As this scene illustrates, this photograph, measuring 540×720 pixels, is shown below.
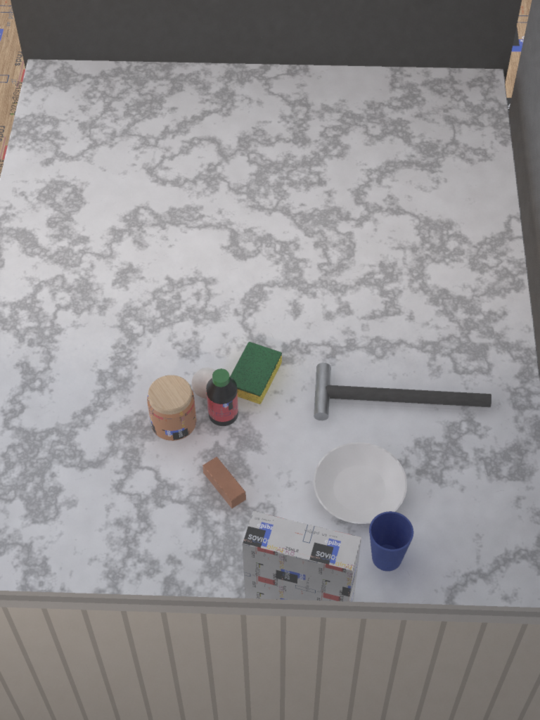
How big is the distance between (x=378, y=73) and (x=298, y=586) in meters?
1.335

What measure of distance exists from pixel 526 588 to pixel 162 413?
2.226 ft

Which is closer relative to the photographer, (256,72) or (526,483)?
(526,483)

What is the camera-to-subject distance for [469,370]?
221.5 cm

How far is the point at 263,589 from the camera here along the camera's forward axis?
6.170ft

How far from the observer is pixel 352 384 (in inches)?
86.46

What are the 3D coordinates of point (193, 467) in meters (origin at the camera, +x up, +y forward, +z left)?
(-0.190, 2.094, 0.135)

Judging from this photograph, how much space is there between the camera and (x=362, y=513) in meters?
2.031

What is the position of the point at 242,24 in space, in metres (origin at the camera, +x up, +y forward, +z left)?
(0.742, 2.630, 0.061)

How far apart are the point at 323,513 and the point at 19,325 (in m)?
0.702

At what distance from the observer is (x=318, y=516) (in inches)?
80.17

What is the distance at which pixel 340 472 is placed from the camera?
2.083m

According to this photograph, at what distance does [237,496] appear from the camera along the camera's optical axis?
2026 millimetres

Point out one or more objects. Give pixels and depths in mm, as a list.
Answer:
- bottle [222, 398]: 2075 mm
- hammer [386, 394]: 2155 mm

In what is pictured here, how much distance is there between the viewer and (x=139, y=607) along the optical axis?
132.9 centimetres

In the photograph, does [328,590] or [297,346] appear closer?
[328,590]

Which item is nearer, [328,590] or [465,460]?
[328,590]

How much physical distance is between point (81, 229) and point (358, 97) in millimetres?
700
